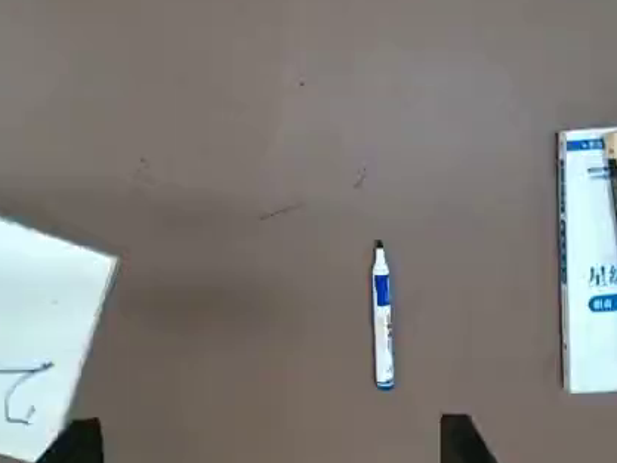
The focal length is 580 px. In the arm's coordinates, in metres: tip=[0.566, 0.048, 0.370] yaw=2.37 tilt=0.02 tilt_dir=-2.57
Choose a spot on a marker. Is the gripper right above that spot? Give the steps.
Marker: pixel (381, 268)
Going straight down, the gripper lands at: (298, 241)
Offset right in the picture: about 0.073 m
Offset up in the picture: about -0.024 m
Picture right, in the arm's axes = (cos(yaw), sin(yaw)) = (cos(2.37), sin(2.37)) = (-0.717, 0.697)
Picture up, in the arm's axes = (-sin(yaw), cos(yaw)) = (-0.697, -0.717)
Move = offset right * picture right + offset up * picture up = 0.073 * (-0.717, 0.697) + (-0.024) * (-0.697, -0.717) = (-0.036, 0.068) m
Goal = tip + move = (0.566, 0.048) + (-0.036, 0.068) = (0.530, 0.116) m
Length of the move = sqrt((-0.036)^2 + 0.068^2) = 0.077 m
Lined up (within 0.02 m)? 0.077 >= 0.02, so no
